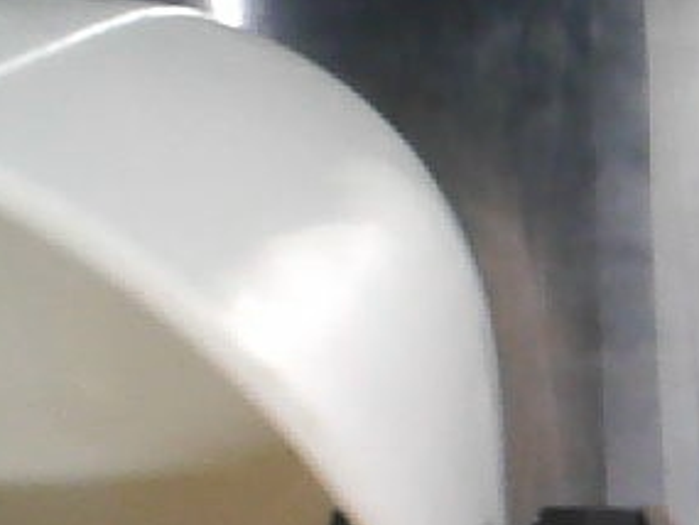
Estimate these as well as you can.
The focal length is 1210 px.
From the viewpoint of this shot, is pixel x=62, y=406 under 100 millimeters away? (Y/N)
N
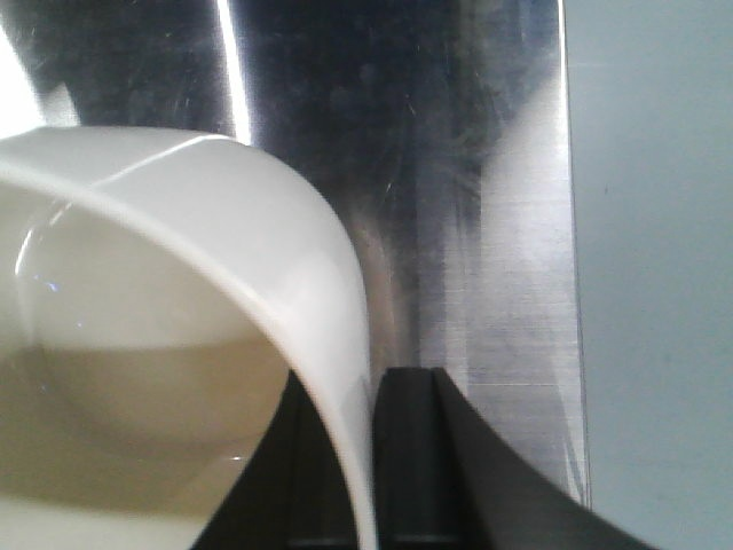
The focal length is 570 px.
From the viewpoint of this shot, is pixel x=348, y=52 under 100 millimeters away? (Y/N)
N
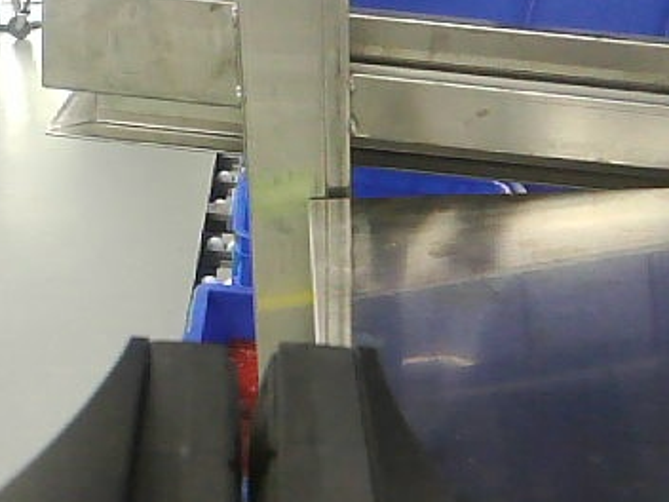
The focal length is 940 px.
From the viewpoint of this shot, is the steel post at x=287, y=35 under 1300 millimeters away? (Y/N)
Y
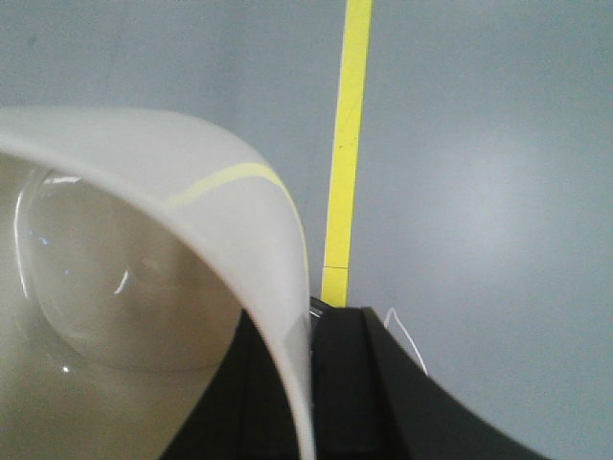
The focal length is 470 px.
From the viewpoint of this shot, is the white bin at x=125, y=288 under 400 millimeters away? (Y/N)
Y
